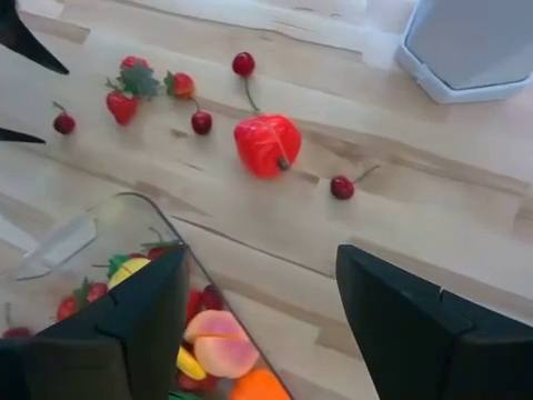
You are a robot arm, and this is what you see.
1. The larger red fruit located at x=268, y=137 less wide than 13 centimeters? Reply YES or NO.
YES
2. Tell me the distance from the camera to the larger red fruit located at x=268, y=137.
31.7 centimeters
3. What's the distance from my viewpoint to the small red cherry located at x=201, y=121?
36.5 centimeters
